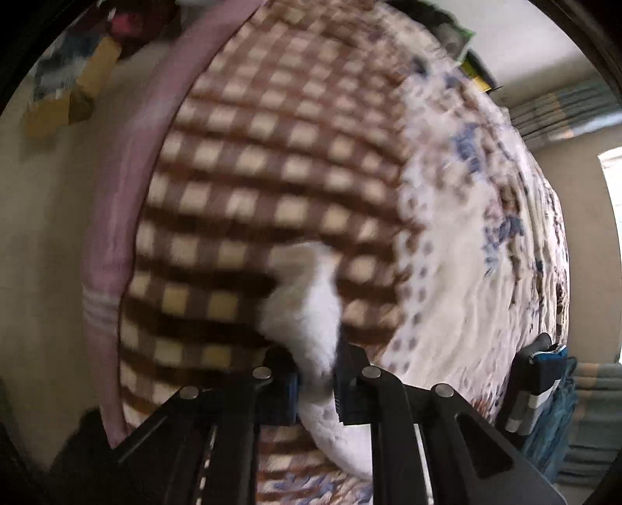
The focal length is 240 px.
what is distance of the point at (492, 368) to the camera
Around 0.222 m.
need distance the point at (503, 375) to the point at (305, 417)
Around 0.344 m.
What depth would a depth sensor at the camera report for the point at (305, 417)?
Around 0.097 m.
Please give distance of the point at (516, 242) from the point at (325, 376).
Around 0.358 m.
